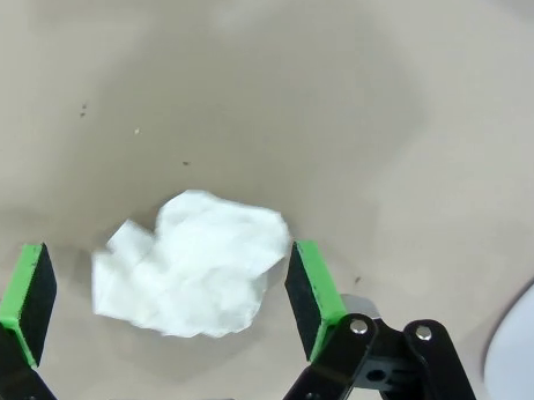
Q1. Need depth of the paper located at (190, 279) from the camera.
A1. 132 mm.

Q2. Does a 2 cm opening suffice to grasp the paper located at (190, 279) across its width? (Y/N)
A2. N.

